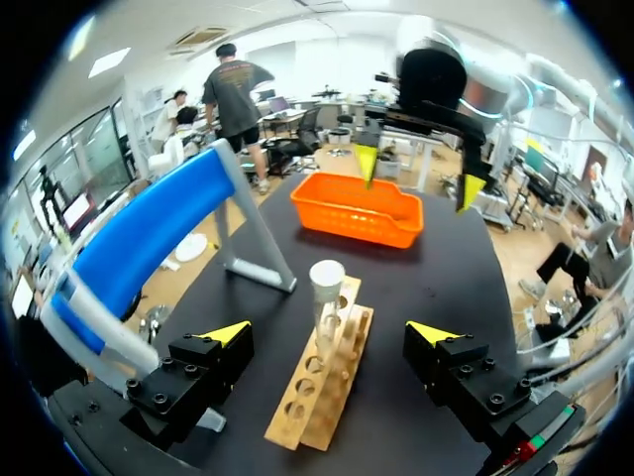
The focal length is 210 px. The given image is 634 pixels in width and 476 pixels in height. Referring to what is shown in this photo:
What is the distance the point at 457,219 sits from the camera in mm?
542

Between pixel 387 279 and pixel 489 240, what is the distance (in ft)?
1.219

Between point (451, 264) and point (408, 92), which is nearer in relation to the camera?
point (408, 92)

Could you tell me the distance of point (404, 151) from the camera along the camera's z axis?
312.3 centimetres

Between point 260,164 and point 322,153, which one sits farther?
point 322,153

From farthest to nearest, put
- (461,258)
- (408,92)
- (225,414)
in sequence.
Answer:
1. (461,258)
2. (225,414)
3. (408,92)

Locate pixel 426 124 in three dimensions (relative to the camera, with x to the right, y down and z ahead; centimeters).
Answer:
(10.3, -12.8, 17.2)

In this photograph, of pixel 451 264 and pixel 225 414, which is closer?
pixel 225 414

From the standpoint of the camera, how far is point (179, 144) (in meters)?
1.031

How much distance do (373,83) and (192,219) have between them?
199.45 inches

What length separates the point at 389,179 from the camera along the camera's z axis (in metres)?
2.324

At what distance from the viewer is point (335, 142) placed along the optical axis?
3.347m

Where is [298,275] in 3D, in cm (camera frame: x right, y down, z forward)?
(-5.5, 5.3, 41.1)

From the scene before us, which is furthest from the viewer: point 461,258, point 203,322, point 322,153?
point 322,153

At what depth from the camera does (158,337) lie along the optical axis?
0.290 m

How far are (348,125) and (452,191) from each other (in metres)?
2.380

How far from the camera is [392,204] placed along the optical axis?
525mm

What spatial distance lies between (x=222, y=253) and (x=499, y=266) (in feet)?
2.159

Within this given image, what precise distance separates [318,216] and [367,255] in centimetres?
13.8

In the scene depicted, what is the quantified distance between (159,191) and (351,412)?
359 millimetres

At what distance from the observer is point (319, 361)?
8.56 inches

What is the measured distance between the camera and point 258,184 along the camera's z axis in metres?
2.338

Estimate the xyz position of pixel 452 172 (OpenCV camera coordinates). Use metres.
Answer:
(1.979, -1.201, 2.737)
